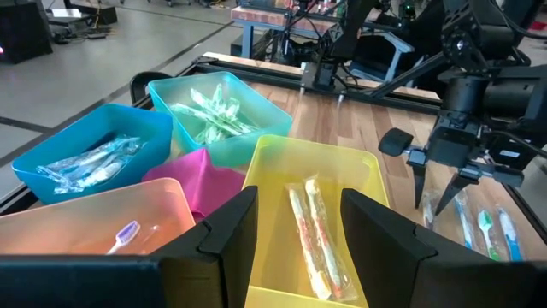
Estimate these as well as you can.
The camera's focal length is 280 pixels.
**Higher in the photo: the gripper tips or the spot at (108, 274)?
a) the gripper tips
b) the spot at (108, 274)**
a

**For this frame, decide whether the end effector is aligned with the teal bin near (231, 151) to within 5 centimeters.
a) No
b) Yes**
a

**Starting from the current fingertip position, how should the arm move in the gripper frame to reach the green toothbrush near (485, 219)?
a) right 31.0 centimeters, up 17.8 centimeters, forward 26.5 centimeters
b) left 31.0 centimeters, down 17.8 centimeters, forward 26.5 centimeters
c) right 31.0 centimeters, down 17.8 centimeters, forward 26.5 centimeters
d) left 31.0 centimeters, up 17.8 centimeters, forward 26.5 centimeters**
c

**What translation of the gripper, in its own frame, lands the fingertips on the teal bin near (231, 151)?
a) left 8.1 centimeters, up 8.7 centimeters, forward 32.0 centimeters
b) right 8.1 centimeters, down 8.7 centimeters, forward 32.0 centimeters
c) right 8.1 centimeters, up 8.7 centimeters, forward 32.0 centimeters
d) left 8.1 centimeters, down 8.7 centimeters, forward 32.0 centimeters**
d

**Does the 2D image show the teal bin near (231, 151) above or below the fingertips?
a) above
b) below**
a

